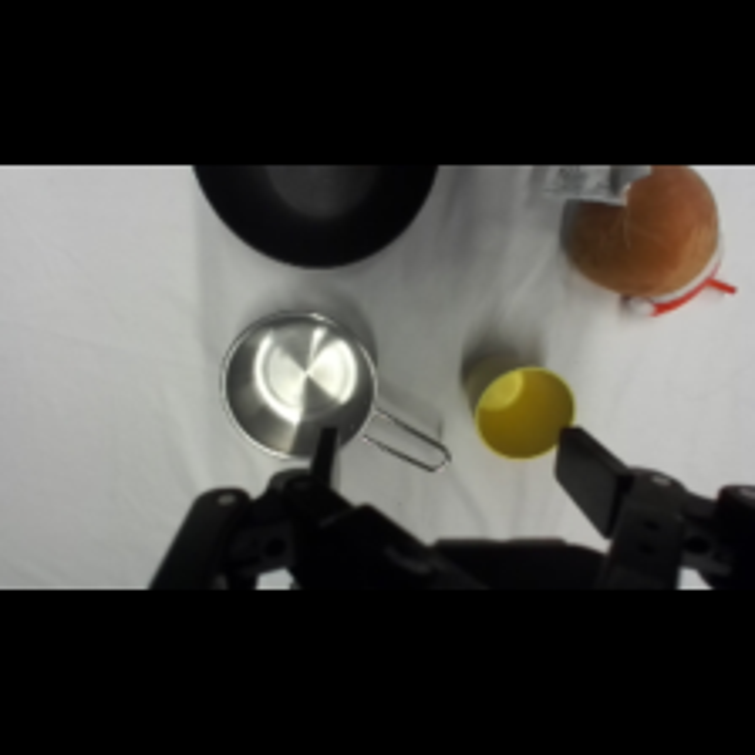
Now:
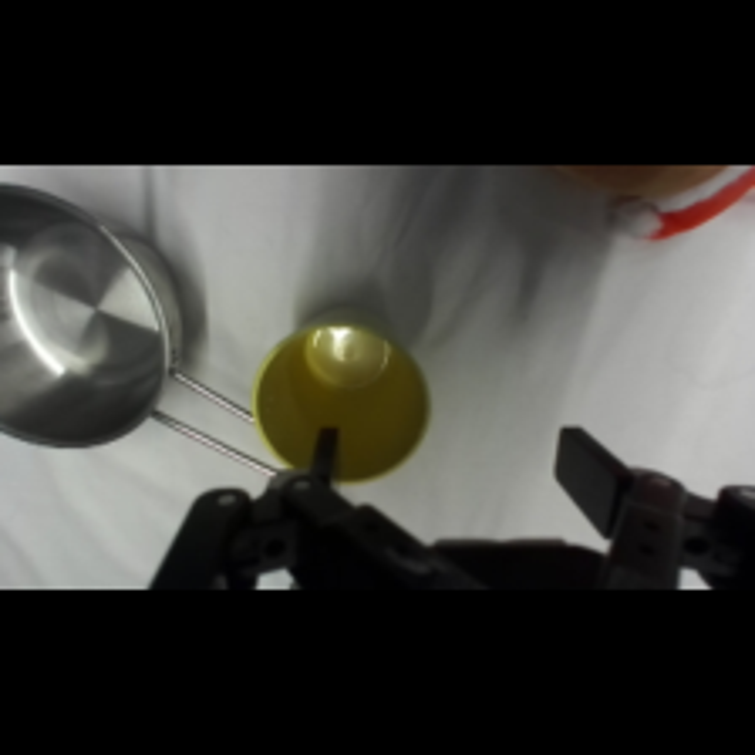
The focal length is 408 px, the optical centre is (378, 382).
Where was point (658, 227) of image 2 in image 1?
[654, 310]
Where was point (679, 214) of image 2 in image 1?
[665, 304]
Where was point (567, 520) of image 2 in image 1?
hidden
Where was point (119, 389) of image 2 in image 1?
[319, 424]
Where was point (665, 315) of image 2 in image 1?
[663, 357]
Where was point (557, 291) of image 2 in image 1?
[595, 347]
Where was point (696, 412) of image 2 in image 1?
[689, 417]
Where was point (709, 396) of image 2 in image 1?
[696, 405]
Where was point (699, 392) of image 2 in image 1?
[690, 404]
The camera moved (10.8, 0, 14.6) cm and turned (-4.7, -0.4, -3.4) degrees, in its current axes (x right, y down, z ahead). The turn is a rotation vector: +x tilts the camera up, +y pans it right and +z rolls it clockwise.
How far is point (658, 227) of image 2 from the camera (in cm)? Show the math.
Same point in image 1: (654, 310)
Lens distortion: small
With the camera's turn undone = (654, 310) rotated by (4.7, 0.4, 3.4) degrees = (668, 292)
Disparity in y = 292 - 227 = 65 px
Pixels from centre = 292 - 382 = -90 px
Depth = (focal length · move down - pixels from centre · move ahead) / disparity = (408 · 0 - (-90) · 14.6) / 65 = (0 - (-1314)) / 65 = 1314 / 65 = 20.2 cm
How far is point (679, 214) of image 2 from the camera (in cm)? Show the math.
Same point in image 1: (665, 304)
Lens distortion: small
With the camera's turn undone = (665, 304) rotated by (4.7, 0.4, 3.4) degrees = (680, 286)
Disparity in y = 286 - 214 = 72 px
Pixels from centre = 286 - 382 = -96 px
Depth = (focal length · move down - pixels from centre · move ahead) / disparity = (408 · 0 - (-96) · 14.6) / 72 = (0 - (-1401.6)) / 72 = 1401.6 / 72 = 19.5 cm
